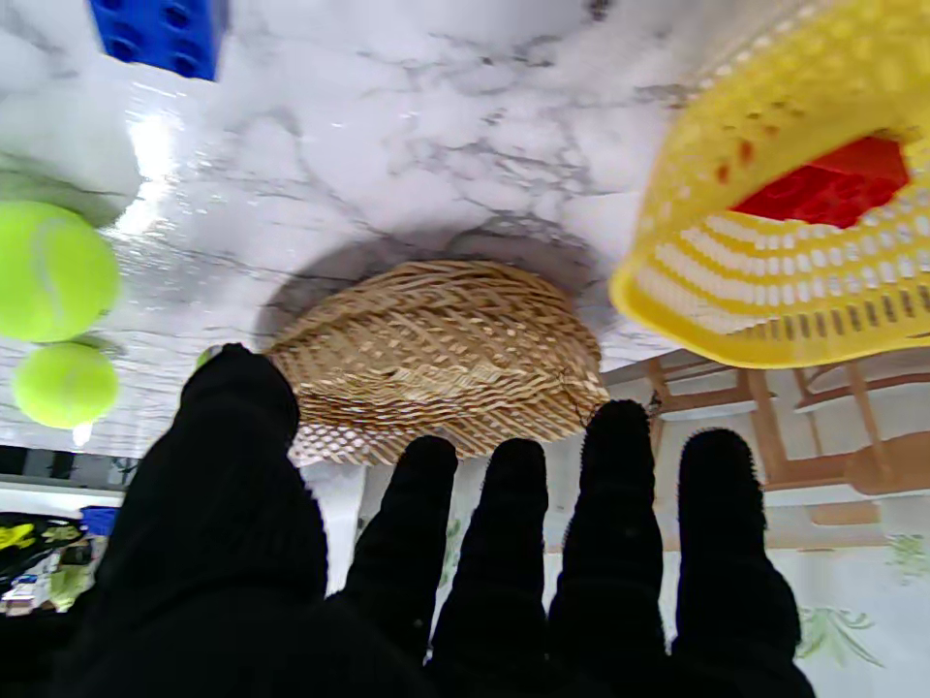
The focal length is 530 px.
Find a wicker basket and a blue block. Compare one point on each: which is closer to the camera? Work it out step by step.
Wicker basket: pixel (438, 359), depth ≈ 25.9 cm
Blue block: pixel (159, 33), depth ≈ 14.4 cm
Comparison: 14.4 < 25.9
Closer to the camera: blue block
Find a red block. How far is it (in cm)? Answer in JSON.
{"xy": [825, 184], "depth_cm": 20.2}
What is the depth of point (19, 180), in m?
0.232
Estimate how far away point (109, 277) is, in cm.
25.4
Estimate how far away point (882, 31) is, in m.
0.132
